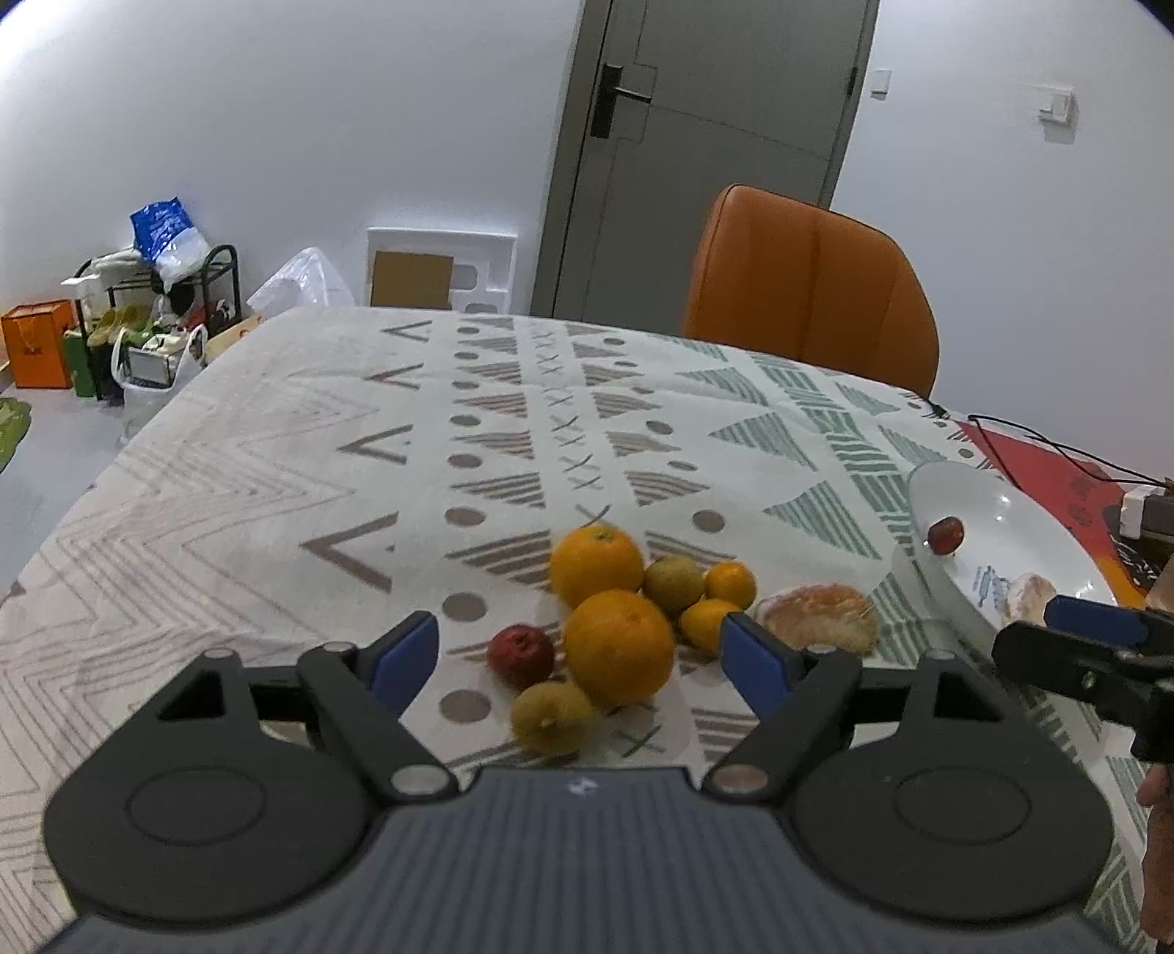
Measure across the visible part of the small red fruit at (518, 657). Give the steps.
True span ≈ 2.5 cm
Edges: (492, 671), (552, 640)
Span in pixels = √((552 − 492)² + (671 − 640)²) = 68 px
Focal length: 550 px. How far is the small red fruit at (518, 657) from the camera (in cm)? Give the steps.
Distance from the camera = focal length × true span ÷ span in pixels = 550 × 2.5 ÷ 68 = 20.2 cm
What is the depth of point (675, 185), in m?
1.463
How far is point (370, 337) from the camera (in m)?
0.409
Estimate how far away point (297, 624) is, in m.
0.196
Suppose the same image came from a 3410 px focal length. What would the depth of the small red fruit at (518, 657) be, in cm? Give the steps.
Distance from the camera = focal length × true span ÷ span in pixels = 3410 × 2.5 ÷ 68 = 125.4 cm
